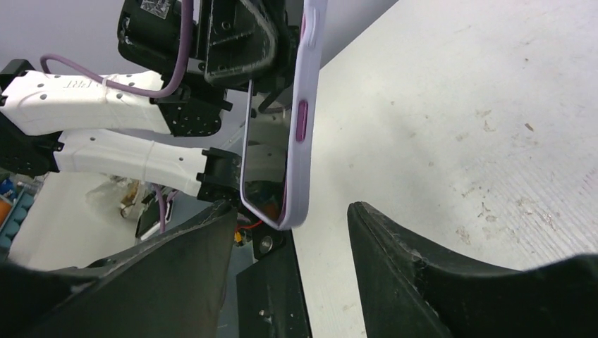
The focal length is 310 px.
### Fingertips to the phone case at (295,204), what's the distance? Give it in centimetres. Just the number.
0.8

